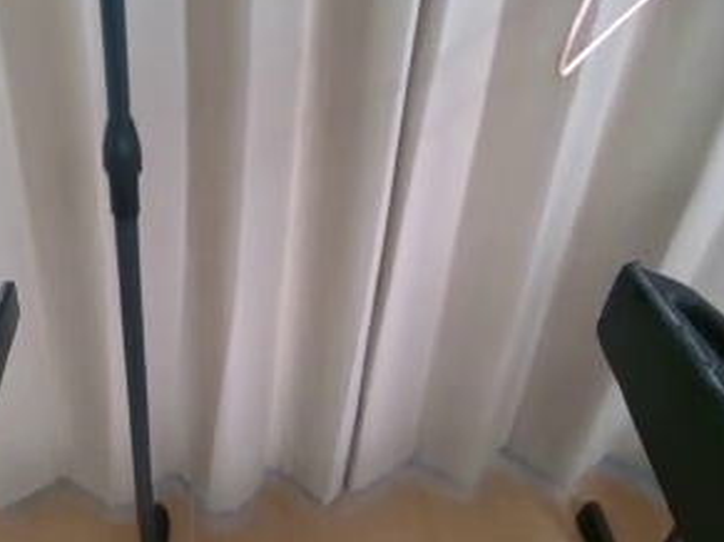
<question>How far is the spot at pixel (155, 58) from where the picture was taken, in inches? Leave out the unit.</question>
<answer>35.6</answer>
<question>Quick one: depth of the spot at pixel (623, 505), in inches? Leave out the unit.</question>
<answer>59.8</answer>
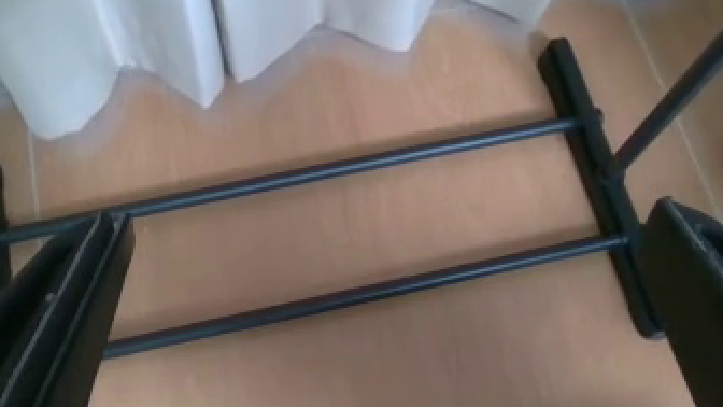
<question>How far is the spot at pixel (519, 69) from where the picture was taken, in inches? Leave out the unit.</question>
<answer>38.5</answer>
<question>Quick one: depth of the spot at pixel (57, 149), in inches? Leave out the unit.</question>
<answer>34.9</answer>
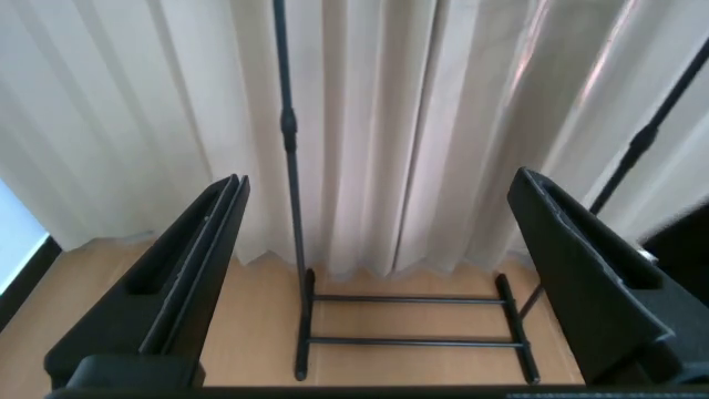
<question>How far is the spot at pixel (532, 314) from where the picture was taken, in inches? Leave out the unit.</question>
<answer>52.6</answer>
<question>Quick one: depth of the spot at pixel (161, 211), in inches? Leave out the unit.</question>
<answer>53.5</answer>
